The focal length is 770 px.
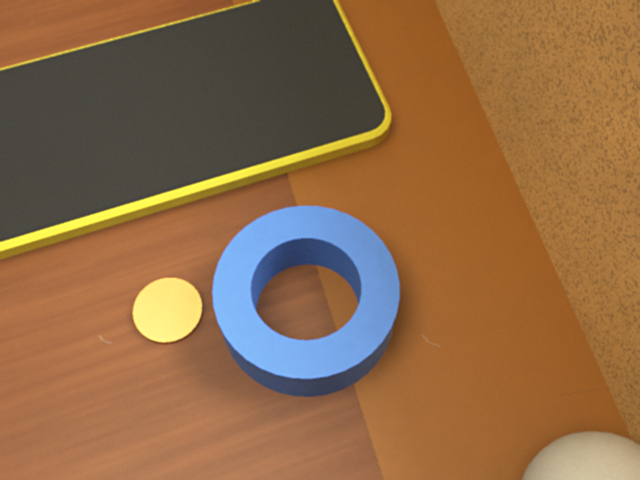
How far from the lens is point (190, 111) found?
0.860 feet

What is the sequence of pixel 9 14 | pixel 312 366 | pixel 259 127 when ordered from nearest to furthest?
pixel 312 366
pixel 259 127
pixel 9 14

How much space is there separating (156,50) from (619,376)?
187 millimetres

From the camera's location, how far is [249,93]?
26.5 centimetres

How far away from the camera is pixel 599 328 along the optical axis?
0.733 feet

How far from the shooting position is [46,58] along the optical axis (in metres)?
0.273

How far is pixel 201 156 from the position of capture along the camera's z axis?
0.833 ft

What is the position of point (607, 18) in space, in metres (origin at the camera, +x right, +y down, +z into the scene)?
(0.067, -0.052, 0.180)

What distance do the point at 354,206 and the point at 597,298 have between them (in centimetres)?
8.1

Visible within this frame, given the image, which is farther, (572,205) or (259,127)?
(259,127)

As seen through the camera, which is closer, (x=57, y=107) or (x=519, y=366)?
(x=519, y=366)

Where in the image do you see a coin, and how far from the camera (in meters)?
(168, 310), 0.237 meters

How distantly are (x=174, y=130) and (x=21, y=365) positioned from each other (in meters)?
0.089

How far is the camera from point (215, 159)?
9.98 inches

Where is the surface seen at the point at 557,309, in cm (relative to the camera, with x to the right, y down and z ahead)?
(7.4, 2.2, 23.8)

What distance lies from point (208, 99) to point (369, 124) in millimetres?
56

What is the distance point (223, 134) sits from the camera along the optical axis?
0.846ft

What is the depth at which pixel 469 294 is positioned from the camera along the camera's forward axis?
240 millimetres
